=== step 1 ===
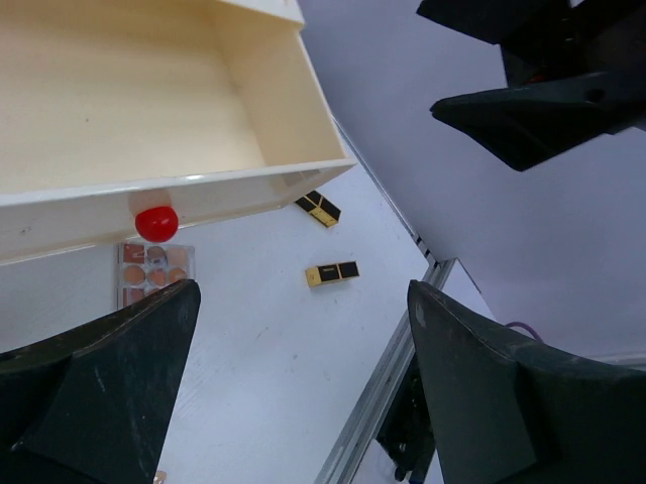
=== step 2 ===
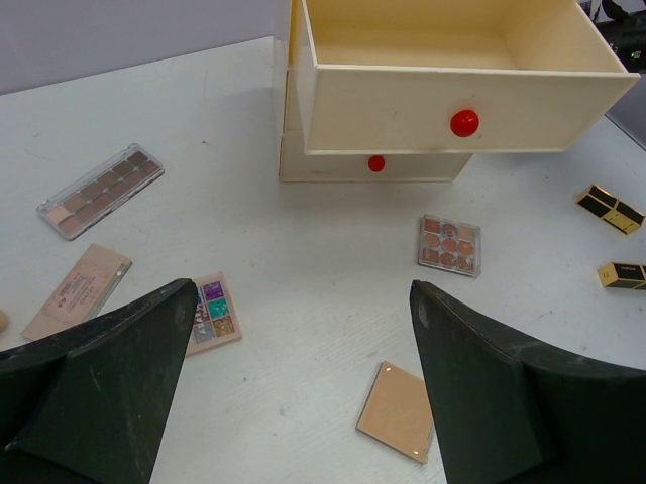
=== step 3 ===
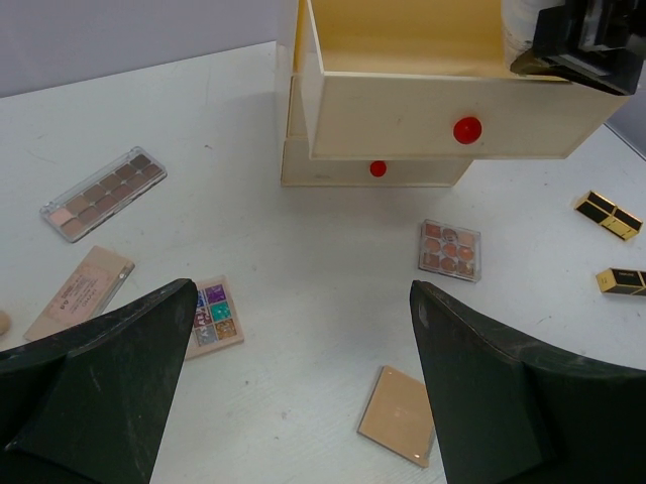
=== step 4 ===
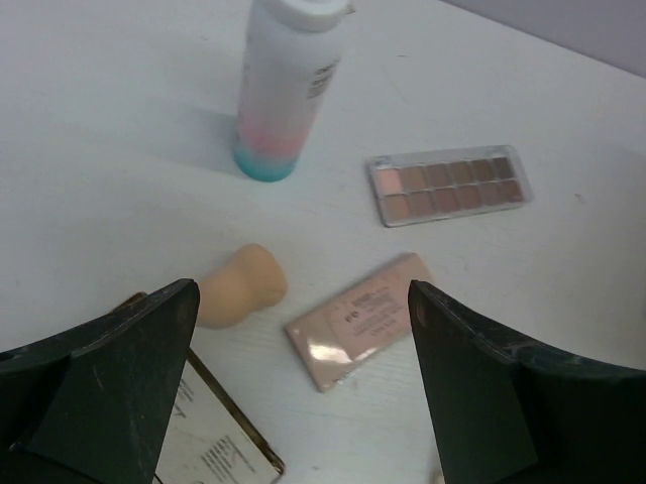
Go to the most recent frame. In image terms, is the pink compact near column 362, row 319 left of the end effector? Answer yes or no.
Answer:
no
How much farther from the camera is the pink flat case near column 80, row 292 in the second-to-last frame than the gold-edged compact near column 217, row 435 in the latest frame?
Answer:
167mm
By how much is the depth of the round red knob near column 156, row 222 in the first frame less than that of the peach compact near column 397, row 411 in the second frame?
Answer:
185mm
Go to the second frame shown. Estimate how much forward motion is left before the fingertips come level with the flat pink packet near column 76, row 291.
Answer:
approx. 121mm
